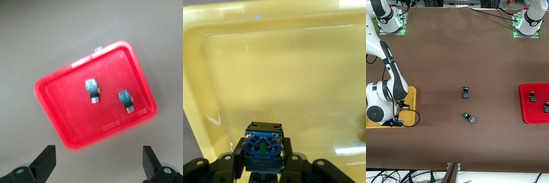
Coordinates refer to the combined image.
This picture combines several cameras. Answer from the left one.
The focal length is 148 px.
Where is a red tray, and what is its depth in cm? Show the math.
Location: (62, 114)
Opposite edges: (49, 118), (144, 76)
Size in the image = √((144 − 49)² + (118 − 76)²) = 104 px
True size ≈ 33.0 cm
Depth = focal length × true size ÷ size in the image = 148 × 33.0 ÷ 104 = 47.0 cm
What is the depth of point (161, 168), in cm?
11.0
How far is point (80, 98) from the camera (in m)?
0.493
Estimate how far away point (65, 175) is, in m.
0.554
